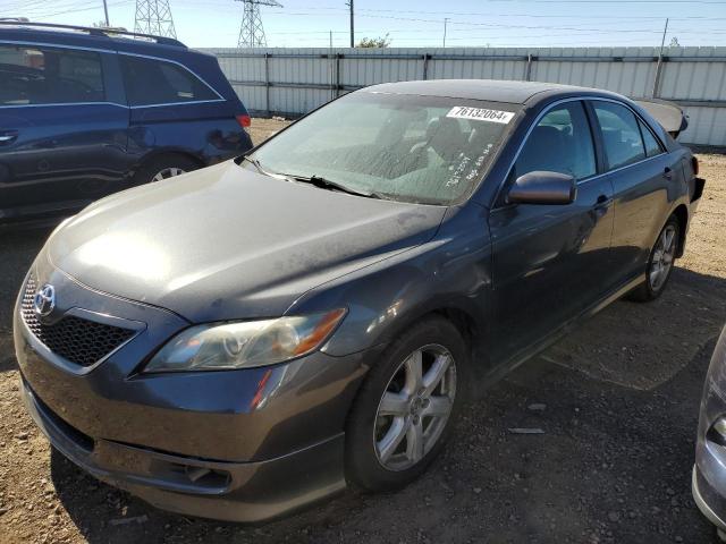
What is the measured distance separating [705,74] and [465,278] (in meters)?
15.2

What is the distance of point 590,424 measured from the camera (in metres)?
3.07

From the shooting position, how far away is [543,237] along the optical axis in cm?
297

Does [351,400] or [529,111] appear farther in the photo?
[529,111]

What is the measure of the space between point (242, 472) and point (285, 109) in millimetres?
21438

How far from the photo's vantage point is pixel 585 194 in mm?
3357

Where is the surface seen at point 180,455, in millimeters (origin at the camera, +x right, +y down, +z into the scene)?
(-588, 592, 1935)

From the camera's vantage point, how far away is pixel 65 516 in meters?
2.29

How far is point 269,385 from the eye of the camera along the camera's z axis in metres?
1.89

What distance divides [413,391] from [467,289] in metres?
0.48

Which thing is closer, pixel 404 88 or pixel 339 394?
pixel 339 394

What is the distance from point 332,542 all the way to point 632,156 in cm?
316

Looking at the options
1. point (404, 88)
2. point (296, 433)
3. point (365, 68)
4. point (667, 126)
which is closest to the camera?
point (296, 433)

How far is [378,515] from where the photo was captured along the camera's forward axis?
7.79 ft

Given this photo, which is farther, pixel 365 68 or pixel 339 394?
pixel 365 68

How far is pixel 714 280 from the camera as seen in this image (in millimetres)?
5398

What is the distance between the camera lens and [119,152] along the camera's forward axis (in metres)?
5.11

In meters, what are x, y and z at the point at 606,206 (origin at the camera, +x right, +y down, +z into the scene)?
(1.43, -0.38, 3.53)

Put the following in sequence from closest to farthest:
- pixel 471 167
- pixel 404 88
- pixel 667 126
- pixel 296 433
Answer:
pixel 296 433 < pixel 471 167 < pixel 404 88 < pixel 667 126

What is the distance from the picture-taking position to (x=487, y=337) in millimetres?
2736

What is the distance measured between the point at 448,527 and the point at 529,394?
1201mm

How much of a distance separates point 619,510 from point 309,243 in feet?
5.53

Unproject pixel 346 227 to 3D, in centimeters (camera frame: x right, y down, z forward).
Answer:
(-7, -18, 243)
